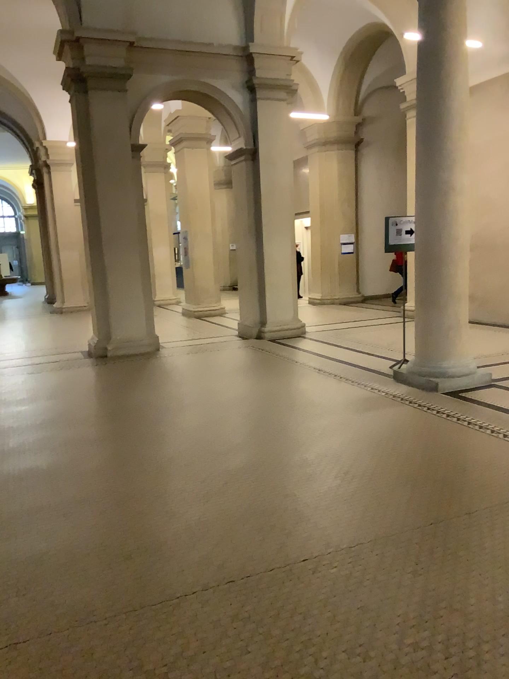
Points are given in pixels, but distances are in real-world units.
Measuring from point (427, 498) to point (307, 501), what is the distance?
0.71 metres

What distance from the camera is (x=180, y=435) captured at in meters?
4.67

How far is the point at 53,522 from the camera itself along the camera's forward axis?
330cm

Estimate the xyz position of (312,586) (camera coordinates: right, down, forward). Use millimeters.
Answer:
(269, 1151, 2551)

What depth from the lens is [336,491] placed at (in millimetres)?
3520

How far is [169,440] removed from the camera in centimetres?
455

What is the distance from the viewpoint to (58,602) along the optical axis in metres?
2.53

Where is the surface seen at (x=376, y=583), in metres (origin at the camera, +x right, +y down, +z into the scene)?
(0.56, 1.14, 2.55)

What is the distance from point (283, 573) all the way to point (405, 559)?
1.96 ft

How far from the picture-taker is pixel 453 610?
7.68ft

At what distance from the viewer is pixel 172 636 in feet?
7.42

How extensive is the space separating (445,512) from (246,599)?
133 cm

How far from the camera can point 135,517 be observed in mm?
3301

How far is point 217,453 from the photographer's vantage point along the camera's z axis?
4242 mm

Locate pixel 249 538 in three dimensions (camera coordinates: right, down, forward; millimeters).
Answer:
(-22, 1097, 2994)
